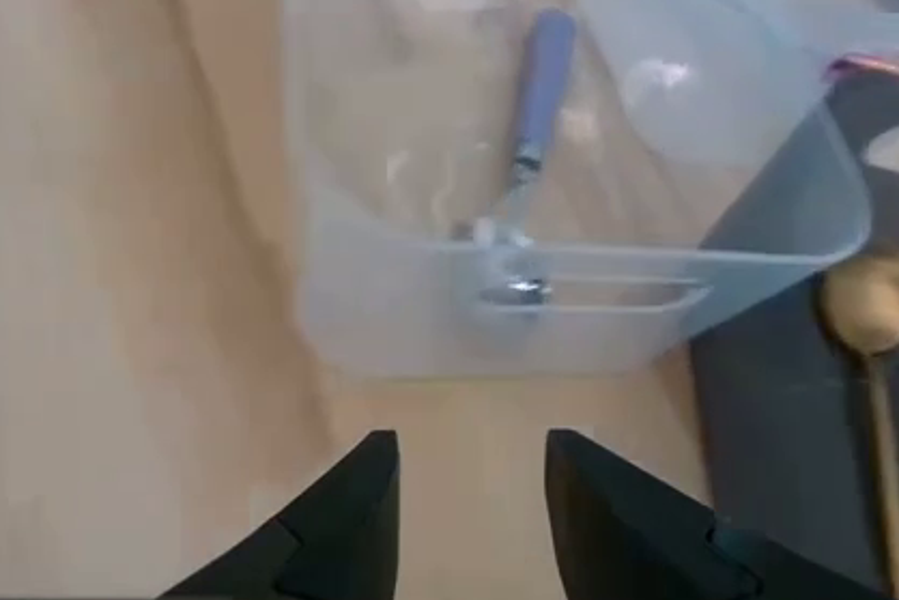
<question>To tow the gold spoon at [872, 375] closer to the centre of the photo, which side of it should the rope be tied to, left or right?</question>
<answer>left</answer>
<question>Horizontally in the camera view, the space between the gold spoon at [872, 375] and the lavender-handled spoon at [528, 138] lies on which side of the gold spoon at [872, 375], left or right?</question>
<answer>left</answer>
